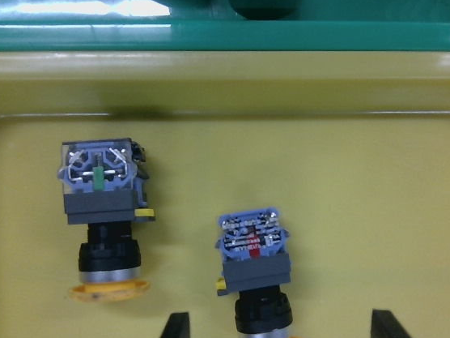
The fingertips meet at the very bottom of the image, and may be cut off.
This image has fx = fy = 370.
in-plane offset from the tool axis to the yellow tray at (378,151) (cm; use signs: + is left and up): -6.0, 7.6
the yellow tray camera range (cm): 21.3
